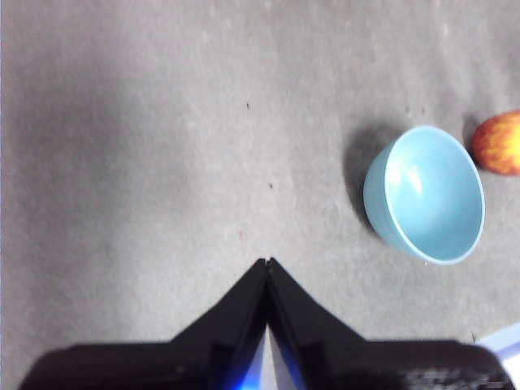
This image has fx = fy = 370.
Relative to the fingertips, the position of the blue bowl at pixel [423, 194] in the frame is higher.
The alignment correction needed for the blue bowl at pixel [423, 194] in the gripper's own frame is 0.16 m right and 0.06 m down.
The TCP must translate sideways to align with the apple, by 0.25 m right.
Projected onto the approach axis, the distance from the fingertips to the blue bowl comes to 0.25 m.
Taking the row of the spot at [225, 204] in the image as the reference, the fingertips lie below it.
